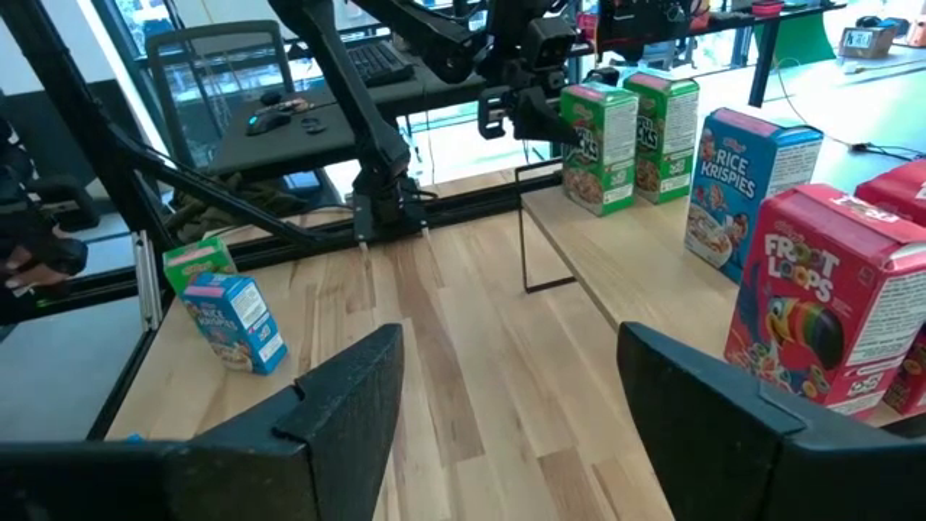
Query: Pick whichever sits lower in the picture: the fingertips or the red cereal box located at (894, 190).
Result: the fingertips
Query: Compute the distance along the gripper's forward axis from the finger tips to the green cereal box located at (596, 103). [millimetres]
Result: ~370mm
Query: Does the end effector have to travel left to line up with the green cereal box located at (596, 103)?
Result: no
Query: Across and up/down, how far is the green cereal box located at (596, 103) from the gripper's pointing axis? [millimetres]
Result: 105mm to the right; 40mm up
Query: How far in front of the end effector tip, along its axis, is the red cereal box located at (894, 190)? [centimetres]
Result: ~14.8cm
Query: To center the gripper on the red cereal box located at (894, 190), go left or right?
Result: right
